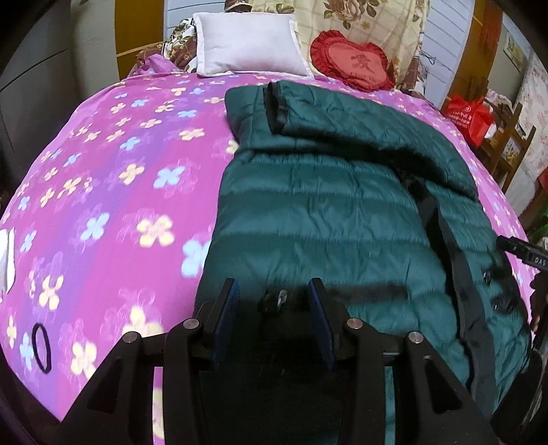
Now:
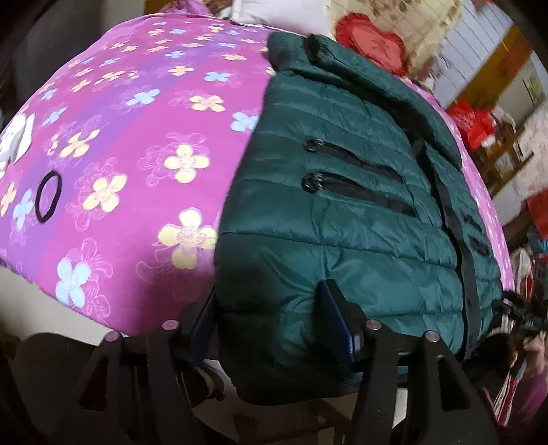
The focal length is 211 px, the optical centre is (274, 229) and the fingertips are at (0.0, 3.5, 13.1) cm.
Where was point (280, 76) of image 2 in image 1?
[234, 167]
